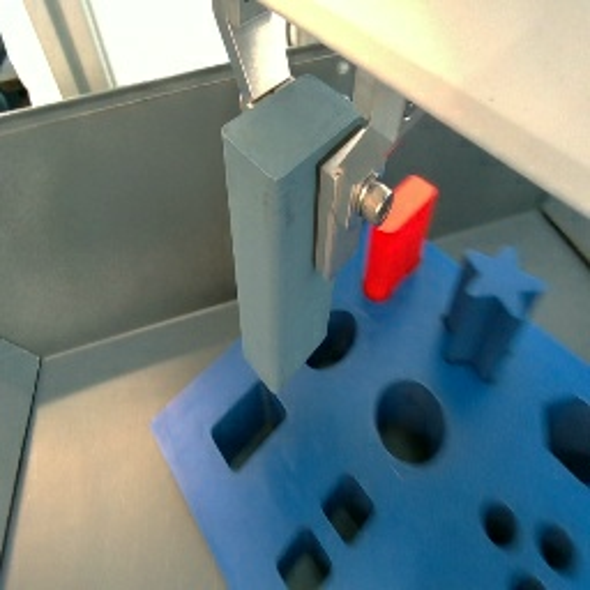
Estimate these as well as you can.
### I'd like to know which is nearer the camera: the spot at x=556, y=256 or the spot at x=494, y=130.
The spot at x=494, y=130

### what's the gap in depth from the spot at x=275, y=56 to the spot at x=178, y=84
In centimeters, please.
14.0 cm

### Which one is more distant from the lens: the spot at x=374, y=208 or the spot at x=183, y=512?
The spot at x=183, y=512

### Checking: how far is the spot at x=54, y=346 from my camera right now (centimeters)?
31.8 cm

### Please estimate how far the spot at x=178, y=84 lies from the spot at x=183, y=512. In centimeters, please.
23.0 cm

